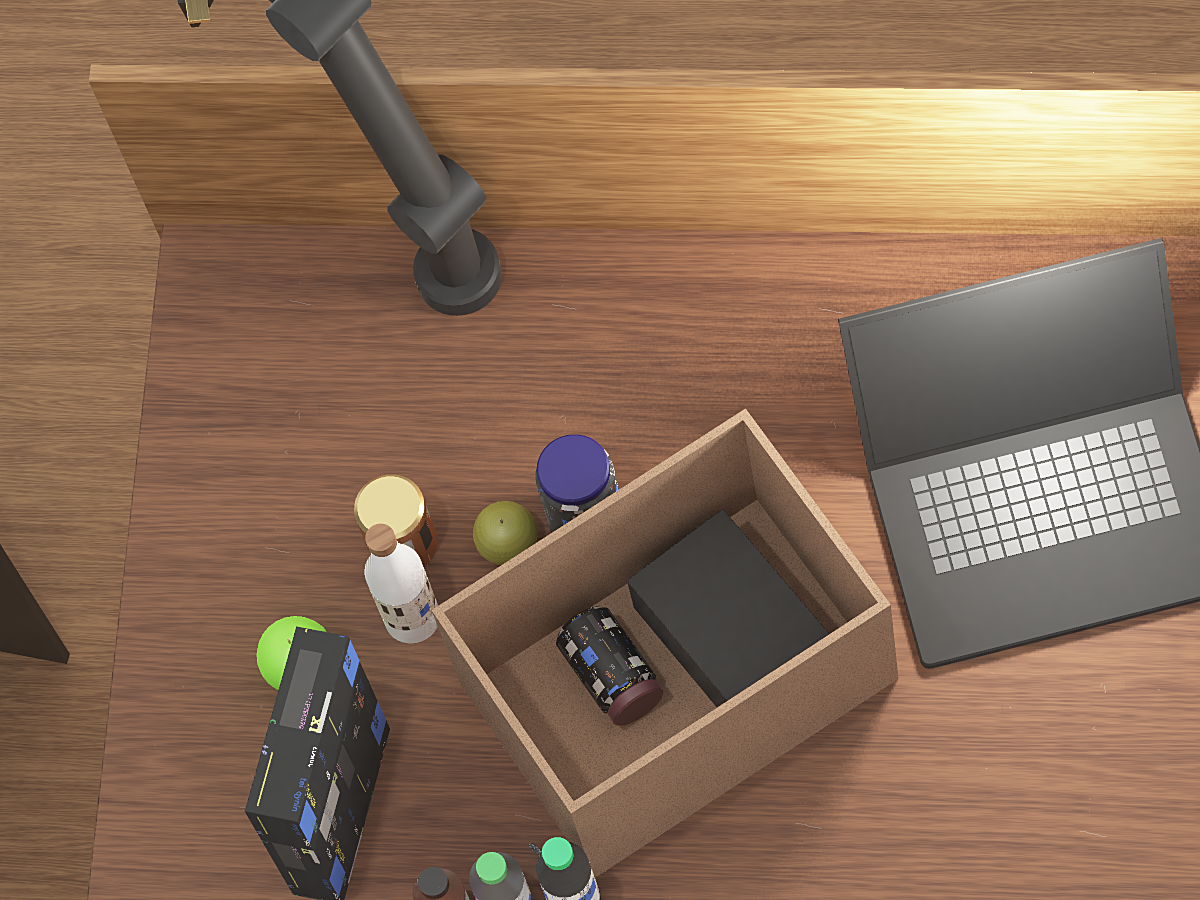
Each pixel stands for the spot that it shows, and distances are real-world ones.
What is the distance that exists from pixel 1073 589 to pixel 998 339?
27.3 cm

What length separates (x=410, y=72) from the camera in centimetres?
432.0

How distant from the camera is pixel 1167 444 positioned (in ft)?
14.53

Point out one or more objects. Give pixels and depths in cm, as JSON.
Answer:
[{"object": "box", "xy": [318, 765], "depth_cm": 411.9}, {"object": "can", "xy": [397, 513], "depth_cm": 438.0}]

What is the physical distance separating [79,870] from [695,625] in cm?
119.1

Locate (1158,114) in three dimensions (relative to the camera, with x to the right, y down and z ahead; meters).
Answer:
(0.568, -0.342, 4.274)

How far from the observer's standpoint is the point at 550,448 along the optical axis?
435.1 cm

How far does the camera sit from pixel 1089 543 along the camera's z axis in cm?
439.5

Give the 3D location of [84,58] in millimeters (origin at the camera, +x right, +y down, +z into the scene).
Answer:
(-692, -526, 5636)

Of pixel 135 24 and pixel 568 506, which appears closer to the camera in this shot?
pixel 568 506

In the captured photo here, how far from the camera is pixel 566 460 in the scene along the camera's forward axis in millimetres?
4344

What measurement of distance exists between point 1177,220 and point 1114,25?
1.05 metres

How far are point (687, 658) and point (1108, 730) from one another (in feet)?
1.44

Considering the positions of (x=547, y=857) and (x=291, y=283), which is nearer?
(x=547, y=857)

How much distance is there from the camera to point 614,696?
4329mm

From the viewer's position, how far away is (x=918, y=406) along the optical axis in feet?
14.44

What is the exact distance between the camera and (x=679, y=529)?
4401 mm

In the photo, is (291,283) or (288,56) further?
(288,56)
